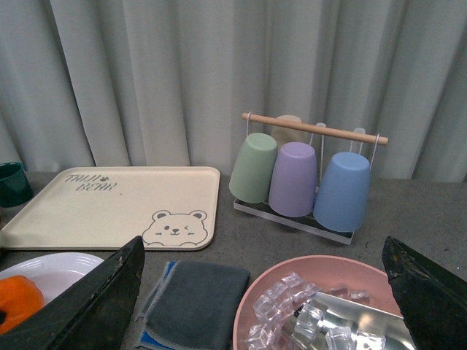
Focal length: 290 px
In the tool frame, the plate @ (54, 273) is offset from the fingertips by 0.274 metres left, 0.264 metres down and 0.221 metres forward.
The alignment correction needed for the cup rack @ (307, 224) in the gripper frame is 0.122 metres right and 0.260 metres down.
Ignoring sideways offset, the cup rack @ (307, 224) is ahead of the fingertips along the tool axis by 0.333 metres.
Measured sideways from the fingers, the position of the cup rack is 0.122 metres right.
